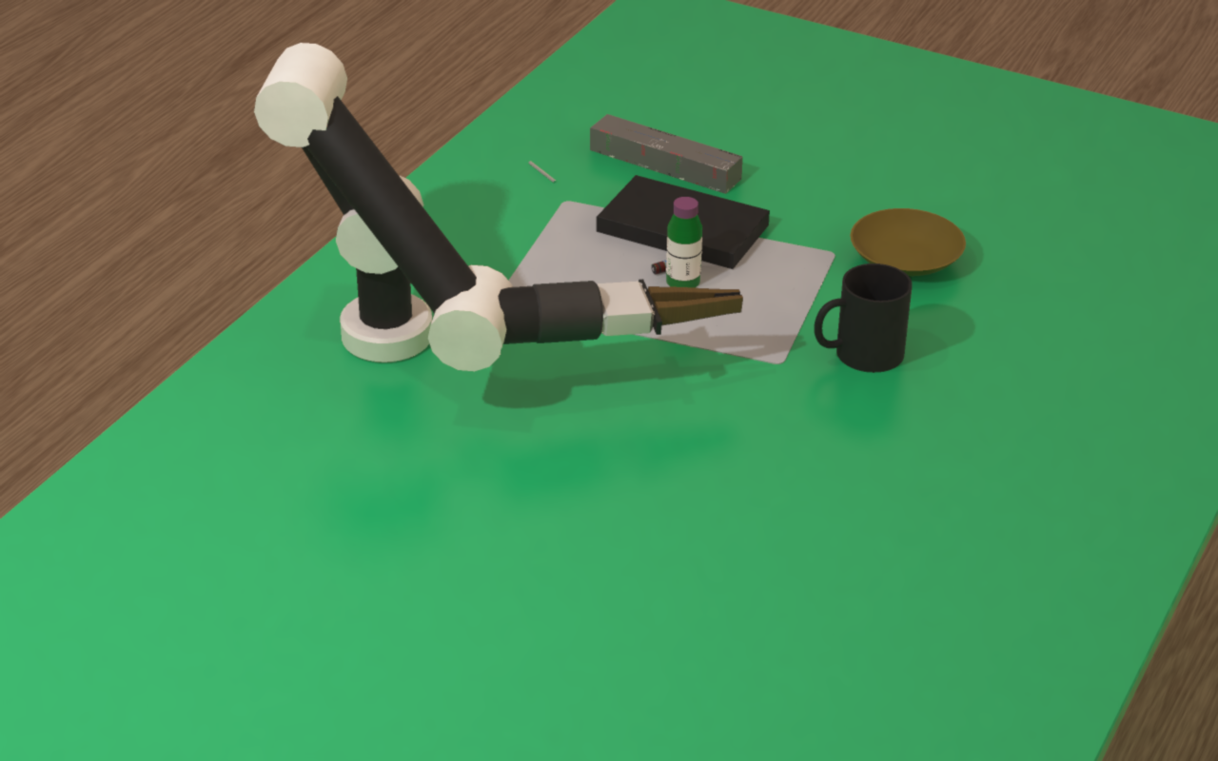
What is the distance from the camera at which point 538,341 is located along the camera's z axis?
8.163 feet

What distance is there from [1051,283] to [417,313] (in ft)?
2.628

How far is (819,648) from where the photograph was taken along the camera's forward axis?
7.307ft

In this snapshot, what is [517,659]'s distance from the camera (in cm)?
220.9

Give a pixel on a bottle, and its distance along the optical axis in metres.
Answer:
[684,244], 2.701 metres

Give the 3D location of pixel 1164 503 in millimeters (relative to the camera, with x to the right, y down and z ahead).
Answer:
(614, 136, 2418)

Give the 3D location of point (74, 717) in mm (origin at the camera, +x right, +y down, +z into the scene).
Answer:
(-522, 330, 2138)

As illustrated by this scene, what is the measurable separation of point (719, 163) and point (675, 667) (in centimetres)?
92.7

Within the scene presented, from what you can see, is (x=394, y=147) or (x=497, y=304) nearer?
(x=497, y=304)

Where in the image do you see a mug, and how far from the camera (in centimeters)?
[870,318], 256.3 centimeters

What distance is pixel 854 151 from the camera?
3.022 metres

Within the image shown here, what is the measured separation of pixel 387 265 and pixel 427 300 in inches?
3.99

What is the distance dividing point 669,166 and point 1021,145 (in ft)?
1.643

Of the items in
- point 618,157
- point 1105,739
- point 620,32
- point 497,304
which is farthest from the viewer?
point 620,32

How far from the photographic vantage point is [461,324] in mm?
2430

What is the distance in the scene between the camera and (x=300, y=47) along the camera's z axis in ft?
8.118

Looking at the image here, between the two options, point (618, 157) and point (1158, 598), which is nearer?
point (1158, 598)

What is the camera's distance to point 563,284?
248.7 cm

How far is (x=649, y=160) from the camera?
296.9cm
